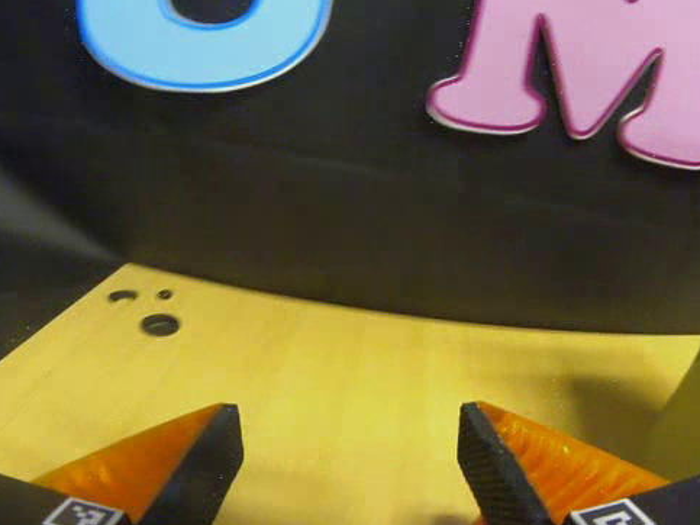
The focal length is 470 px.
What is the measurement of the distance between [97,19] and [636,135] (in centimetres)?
63.8

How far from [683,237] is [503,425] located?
51.3 centimetres

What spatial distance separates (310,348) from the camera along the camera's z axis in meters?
0.586

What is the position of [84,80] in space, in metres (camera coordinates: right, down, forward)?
(-0.338, -0.252, 0.477)

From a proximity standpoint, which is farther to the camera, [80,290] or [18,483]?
[80,290]

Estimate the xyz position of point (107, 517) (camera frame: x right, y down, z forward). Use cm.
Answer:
(-4.8, 6.1, 7.2)

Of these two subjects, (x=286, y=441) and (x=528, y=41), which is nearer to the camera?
(x=528, y=41)

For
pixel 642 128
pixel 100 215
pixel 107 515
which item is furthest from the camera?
pixel 100 215

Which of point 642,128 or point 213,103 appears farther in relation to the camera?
point 213,103

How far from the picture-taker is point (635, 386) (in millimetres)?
529

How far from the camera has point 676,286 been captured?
0.528 m

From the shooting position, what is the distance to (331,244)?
1.912ft

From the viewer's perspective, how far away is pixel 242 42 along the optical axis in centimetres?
42.7

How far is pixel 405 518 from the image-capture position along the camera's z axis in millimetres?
356

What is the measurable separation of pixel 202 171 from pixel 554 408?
54.0cm

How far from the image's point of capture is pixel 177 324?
23.38 inches

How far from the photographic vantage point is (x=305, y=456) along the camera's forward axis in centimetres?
42.0

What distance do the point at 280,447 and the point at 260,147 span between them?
0.369 meters

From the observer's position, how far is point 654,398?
502 millimetres

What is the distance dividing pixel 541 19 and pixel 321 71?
0.235 m

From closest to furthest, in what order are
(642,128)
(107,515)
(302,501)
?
(107,515) < (302,501) < (642,128)

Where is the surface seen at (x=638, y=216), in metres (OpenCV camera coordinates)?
(0.343, -0.052, 0.474)

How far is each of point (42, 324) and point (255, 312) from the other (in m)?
0.312
